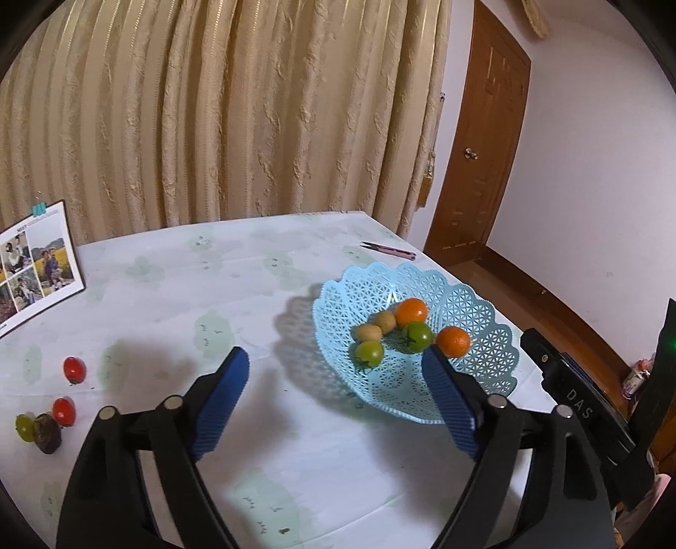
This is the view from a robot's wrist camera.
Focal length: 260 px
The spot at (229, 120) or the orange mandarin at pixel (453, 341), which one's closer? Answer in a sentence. From the camera's viewpoint, the closer of the orange mandarin at pixel (453, 341) and the spot at (229, 120) is the orange mandarin at pixel (453, 341).
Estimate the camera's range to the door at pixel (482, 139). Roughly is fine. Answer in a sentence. In this image, the depth of the door at pixel (482, 139) is roughly 142 centimetres.
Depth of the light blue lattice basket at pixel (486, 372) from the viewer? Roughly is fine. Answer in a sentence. In camera coordinates, the light blue lattice basket at pixel (486, 372) has a depth of 22 centimetres.
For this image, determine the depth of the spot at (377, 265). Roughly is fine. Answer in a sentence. The camera is separated from the spot at (377, 265) by 32 centimetres.
